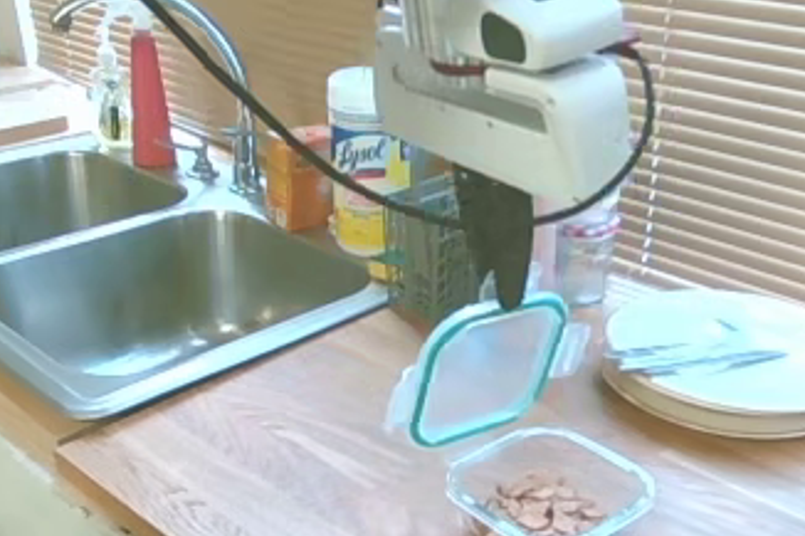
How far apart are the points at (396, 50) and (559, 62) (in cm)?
15.0
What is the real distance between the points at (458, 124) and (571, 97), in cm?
11.0
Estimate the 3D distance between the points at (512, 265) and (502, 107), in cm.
11.5
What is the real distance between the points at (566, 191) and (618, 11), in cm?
9.4
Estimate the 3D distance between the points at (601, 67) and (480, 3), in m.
0.070
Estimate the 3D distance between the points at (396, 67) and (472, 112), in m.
0.078
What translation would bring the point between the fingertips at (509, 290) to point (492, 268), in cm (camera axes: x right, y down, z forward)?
-1.3, -1.3, -1.7
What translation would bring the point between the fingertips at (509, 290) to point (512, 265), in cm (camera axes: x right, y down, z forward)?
0.0, -1.4, -2.5
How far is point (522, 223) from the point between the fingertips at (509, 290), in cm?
5.7
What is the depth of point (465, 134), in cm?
57.9
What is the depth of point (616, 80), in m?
0.501
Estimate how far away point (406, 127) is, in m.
0.629
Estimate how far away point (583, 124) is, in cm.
49.5
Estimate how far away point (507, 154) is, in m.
0.554
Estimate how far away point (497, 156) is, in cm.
56.2
